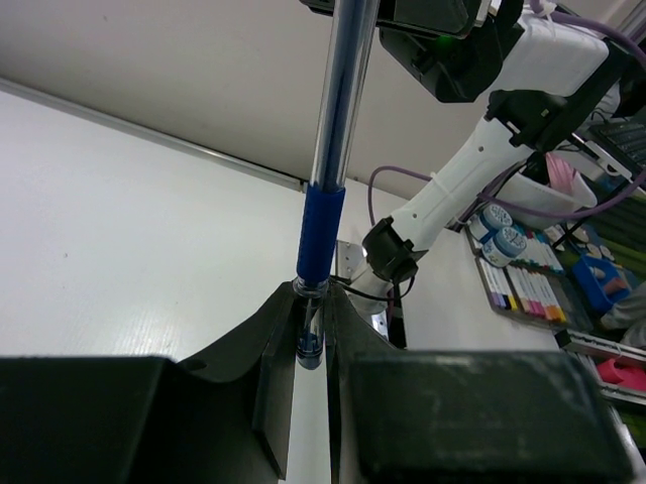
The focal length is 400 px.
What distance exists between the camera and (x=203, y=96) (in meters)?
0.77

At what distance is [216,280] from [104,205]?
0.21 meters

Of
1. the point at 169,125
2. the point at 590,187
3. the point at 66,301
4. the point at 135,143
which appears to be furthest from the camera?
the point at 590,187

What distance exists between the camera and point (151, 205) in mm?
634

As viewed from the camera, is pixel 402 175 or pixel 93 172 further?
pixel 402 175

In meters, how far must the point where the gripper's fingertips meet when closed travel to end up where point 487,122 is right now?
0.40

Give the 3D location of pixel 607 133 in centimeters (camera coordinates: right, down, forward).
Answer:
(43.5, -16.9, 60.7)

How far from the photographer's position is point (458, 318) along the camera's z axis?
29.61 inches

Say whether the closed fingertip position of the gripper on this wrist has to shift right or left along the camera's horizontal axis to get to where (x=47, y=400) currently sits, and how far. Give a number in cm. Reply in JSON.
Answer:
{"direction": "left", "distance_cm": 1.6}

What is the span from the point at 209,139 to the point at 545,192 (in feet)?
2.58

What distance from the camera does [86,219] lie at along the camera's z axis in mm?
570

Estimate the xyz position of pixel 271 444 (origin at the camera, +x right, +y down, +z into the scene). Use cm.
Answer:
(-1.2, 4.2, 8.2)

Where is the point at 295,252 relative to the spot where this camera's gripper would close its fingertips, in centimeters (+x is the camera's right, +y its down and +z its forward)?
(-4.9, -0.1, 54.5)

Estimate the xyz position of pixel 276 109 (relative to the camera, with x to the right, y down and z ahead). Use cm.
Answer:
(-10.1, -26.4, 78.4)

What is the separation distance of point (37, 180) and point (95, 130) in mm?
154

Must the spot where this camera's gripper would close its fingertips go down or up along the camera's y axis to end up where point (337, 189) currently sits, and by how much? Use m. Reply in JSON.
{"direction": "up", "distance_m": 0.033}

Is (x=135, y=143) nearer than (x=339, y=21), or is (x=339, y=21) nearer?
(x=339, y=21)

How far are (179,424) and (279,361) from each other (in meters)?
0.05

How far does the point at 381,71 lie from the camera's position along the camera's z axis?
719mm

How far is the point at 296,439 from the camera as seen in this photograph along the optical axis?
0.49m

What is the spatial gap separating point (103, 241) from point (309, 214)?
0.55 metres

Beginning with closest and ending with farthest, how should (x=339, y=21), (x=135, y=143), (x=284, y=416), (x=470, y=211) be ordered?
1. (x=339, y=21)
2. (x=284, y=416)
3. (x=135, y=143)
4. (x=470, y=211)

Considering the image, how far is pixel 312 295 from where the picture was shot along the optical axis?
0.12 m

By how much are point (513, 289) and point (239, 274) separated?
599 mm

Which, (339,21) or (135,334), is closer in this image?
(339,21)

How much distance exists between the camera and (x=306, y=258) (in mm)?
118

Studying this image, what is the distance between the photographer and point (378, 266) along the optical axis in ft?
1.93
